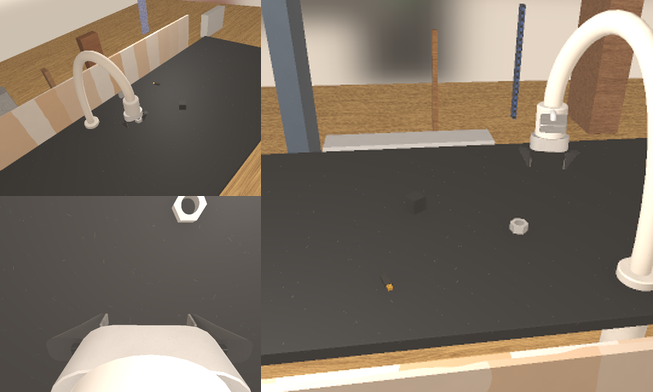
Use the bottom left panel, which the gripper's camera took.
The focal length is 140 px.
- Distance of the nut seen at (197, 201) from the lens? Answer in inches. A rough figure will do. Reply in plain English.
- The estimated depth of the nut seen at (197, 201) from the camera is 8 in.
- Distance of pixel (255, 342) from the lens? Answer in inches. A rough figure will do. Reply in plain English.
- The estimated depth of pixel (255, 342) from the camera is 10 in.
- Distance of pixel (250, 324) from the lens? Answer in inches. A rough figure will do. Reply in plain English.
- The estimated depth of pixel (250, 324) from the camera is 10 in.
